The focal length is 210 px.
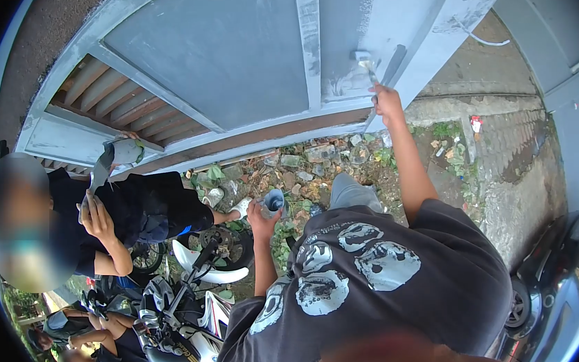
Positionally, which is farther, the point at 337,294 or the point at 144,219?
the point at 144,219

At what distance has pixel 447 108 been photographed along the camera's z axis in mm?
1343

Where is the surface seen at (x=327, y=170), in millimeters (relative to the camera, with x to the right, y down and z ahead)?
(262, -71, 1471)

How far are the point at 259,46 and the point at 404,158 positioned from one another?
1.513ft

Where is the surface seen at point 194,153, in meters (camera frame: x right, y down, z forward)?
(-0.660, -0.182, 1.360)

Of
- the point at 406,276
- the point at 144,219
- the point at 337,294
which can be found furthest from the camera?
the point at 144,219

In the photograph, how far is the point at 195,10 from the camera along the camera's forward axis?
0.307m

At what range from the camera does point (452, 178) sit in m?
1.437

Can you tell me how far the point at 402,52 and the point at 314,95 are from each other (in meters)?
0.392

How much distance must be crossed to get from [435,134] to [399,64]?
1.129 meters

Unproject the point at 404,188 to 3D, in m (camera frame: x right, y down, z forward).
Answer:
(0.260, 0.020, 0.434)

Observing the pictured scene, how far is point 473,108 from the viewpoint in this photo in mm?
1313

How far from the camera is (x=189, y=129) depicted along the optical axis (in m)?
0.969

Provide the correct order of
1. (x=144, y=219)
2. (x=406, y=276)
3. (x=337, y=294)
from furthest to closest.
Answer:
1. (x=144, y=219)
2. (x=337, y=294)
3. (x=406, y=276)

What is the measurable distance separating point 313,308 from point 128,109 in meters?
0.870

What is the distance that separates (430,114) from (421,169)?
4.392ft

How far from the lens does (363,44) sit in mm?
524

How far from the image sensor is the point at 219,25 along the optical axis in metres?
0.367

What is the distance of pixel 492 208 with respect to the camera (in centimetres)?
130.9

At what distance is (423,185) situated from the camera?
40.1cm

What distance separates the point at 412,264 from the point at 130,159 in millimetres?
710
